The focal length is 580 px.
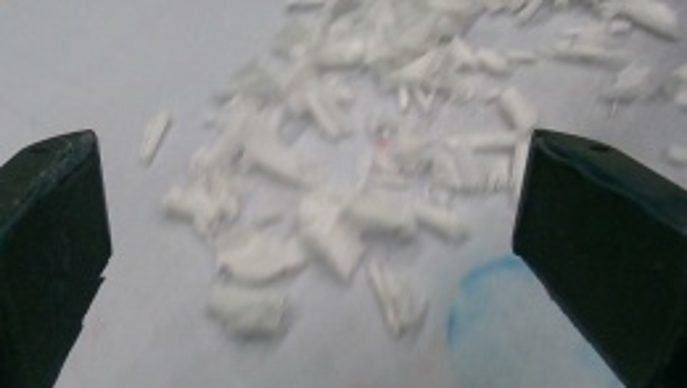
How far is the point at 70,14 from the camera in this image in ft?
1.049

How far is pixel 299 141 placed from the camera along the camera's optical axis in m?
0.223

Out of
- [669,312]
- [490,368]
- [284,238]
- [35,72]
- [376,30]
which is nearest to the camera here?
[669,312]

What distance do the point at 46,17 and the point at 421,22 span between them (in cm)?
22.2

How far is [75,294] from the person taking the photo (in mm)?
89

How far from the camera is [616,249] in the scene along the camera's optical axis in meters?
0.070

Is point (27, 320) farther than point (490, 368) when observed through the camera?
No

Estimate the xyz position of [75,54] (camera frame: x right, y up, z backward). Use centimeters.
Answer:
(-14.3, 7.5, -29.3)

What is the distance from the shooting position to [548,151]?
0.082m

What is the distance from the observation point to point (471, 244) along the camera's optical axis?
185 millimetres

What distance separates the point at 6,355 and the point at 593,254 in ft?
0.249

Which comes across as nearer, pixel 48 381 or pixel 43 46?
pixel 48 381

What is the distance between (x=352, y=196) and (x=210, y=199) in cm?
5.3

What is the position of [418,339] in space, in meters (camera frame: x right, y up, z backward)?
(0.021, -0.042, -0.169)

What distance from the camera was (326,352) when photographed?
17.1 cm

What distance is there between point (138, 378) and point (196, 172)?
81mm

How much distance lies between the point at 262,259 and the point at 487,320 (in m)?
0.074

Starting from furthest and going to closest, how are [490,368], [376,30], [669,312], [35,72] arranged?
[35,72] → [376,30] → [490,368] → [669,312]

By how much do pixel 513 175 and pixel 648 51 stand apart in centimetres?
7.5

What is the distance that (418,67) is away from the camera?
0.776 feet

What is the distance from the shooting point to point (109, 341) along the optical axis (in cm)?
18.4

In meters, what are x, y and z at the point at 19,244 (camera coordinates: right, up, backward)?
(-0.044, -0.007, -0.073)
